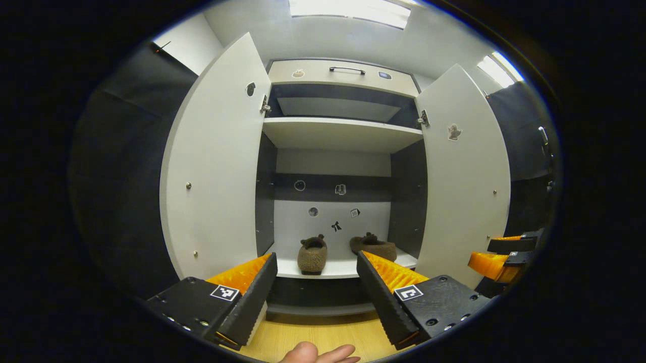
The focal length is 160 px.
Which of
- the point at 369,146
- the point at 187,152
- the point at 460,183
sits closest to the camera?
the point at 187,152

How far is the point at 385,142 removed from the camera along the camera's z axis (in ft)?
1.758

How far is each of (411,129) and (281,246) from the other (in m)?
0.676

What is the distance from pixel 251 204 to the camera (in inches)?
14.85

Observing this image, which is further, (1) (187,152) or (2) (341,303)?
(2) (341,303)

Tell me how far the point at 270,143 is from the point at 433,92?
60.3cm

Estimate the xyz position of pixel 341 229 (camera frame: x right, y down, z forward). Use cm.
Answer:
(8.5, 21.9, 64.7)

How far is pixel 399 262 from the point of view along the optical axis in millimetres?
424

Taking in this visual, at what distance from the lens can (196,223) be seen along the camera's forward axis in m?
0.164

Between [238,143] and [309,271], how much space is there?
0.398 m

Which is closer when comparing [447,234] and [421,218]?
[447,234]

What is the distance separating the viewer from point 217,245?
20.9cm

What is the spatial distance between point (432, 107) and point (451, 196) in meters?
0.305

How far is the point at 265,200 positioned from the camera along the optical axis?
0.529 meters

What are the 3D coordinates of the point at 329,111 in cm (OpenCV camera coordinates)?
(3.5, -34.7, 61.7)

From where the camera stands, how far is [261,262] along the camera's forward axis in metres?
0.121

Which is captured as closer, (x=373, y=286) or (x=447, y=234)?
(x=373, y=286)

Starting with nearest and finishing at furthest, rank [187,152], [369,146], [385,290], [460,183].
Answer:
[385,290], [187,152], [460,183], [369,146]

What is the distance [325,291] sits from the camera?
1.704ft

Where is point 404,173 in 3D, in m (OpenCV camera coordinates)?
(0.327, -0.045, 0.577)

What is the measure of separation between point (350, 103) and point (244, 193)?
0.519 metres

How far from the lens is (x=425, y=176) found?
441 mm

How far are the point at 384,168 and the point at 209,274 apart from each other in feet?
2.421
